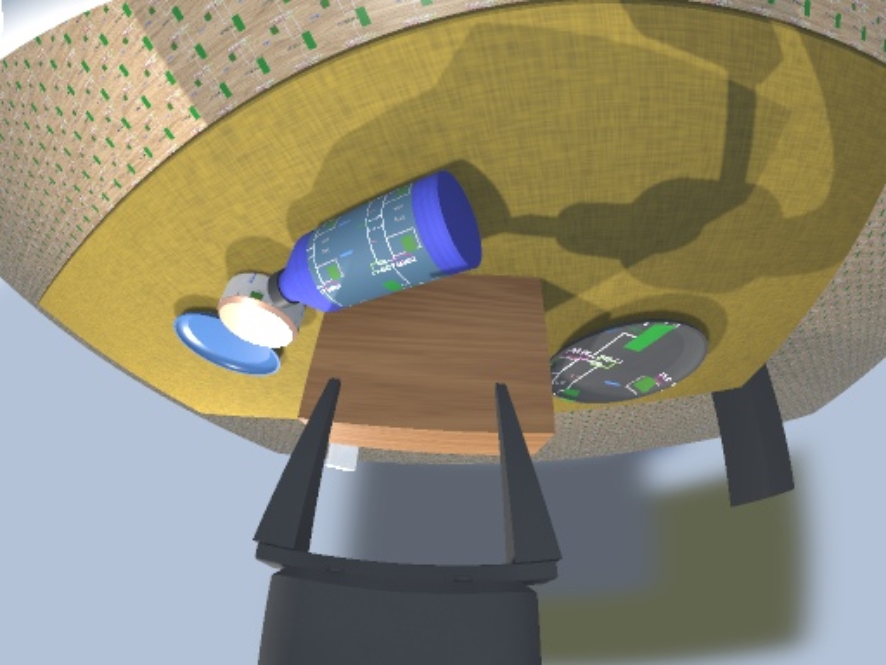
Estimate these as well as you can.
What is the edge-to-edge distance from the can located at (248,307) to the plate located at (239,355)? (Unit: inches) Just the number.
0.7
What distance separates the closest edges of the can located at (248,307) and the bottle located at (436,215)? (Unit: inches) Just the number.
1.0
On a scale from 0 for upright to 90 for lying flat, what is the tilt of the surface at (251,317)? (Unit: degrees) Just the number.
90
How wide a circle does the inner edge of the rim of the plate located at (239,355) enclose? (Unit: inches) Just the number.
5.9
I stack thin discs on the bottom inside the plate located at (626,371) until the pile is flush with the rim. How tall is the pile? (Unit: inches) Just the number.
0.6
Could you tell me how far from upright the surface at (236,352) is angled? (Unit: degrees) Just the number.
89
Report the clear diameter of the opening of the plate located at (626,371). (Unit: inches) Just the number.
7.8
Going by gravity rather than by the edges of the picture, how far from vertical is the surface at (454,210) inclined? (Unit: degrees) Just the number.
0
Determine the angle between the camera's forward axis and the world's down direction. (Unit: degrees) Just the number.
58
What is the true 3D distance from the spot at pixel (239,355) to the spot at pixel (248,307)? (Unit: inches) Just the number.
8.1
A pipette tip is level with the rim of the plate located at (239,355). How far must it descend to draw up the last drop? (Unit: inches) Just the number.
0.4
